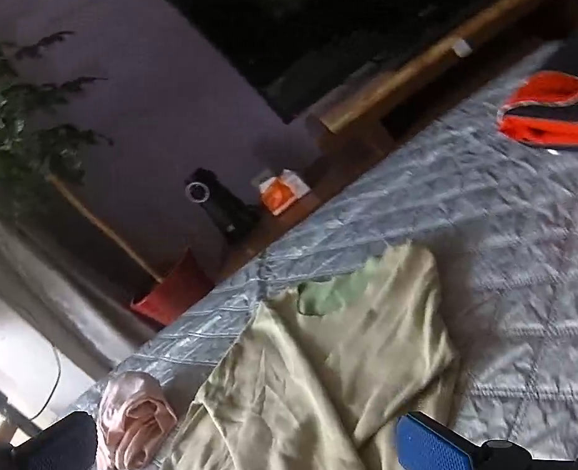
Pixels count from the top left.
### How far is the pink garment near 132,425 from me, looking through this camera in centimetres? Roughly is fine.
53

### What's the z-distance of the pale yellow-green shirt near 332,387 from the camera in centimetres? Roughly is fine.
38

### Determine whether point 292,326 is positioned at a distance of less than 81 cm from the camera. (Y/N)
Y

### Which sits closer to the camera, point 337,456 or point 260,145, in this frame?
point 337,456

